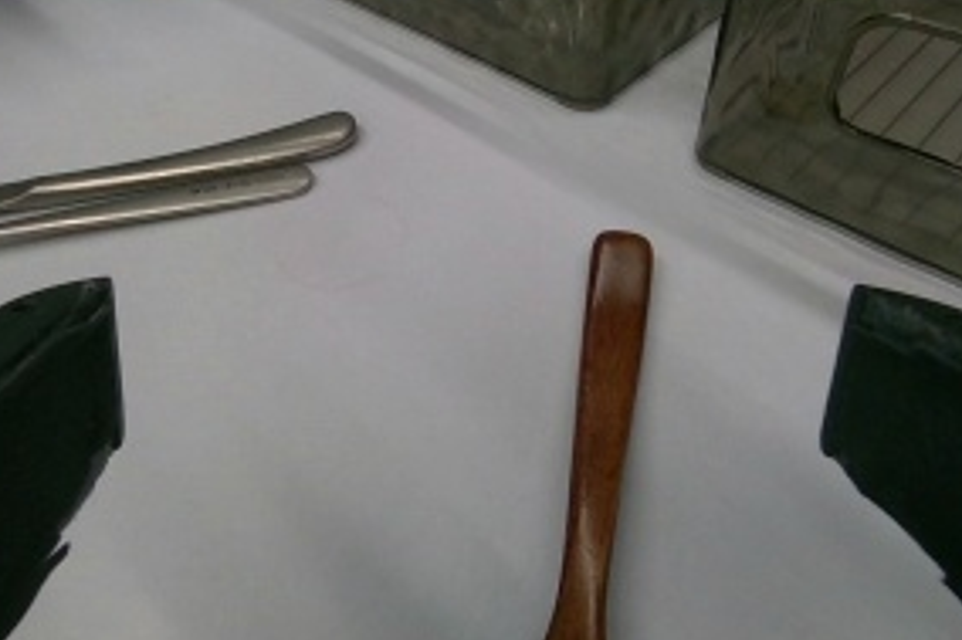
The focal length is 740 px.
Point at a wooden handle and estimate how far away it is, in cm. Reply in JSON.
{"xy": [608, 414], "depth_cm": 16.1}
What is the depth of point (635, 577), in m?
0.143
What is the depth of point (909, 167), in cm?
17.6
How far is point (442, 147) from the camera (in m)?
0.240
